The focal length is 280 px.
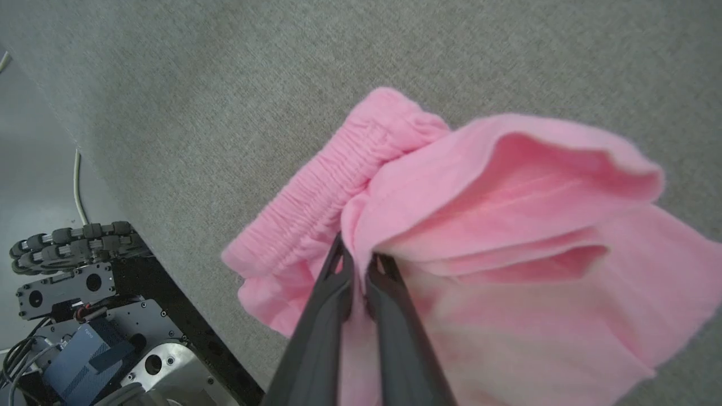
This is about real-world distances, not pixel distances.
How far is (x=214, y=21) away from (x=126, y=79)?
0.072 m

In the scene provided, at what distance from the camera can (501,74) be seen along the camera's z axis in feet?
0.451

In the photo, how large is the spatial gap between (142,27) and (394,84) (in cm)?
16.4

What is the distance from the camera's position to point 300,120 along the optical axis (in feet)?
0.489

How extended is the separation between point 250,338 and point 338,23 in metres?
0.186

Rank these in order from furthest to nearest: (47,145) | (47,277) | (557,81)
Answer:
(47,145), (47,277), (557,81)

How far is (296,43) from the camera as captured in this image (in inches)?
5.89

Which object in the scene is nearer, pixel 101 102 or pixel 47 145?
pixel 101 102

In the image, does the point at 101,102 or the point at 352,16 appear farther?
the point at 101,102

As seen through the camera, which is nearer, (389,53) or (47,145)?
(389,53)

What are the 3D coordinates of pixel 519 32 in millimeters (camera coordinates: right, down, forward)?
(81, -86, 139)

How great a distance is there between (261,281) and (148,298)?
0.415 m

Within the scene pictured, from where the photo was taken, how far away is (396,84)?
142 millimetres

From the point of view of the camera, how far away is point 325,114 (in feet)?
0.482

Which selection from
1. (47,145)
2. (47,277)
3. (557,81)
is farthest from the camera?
(47,145)

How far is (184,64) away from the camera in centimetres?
16.2

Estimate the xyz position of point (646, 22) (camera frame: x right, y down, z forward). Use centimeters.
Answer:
(15.3, -9.5, 13.8)

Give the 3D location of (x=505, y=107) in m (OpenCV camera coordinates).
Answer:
(0.072, -0.046, 0.136)

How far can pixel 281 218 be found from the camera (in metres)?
0.111

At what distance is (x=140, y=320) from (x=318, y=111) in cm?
45.2

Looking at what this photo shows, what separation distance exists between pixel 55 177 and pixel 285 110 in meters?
0.750

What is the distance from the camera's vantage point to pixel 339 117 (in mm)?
146

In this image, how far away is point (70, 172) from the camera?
0.567 meters
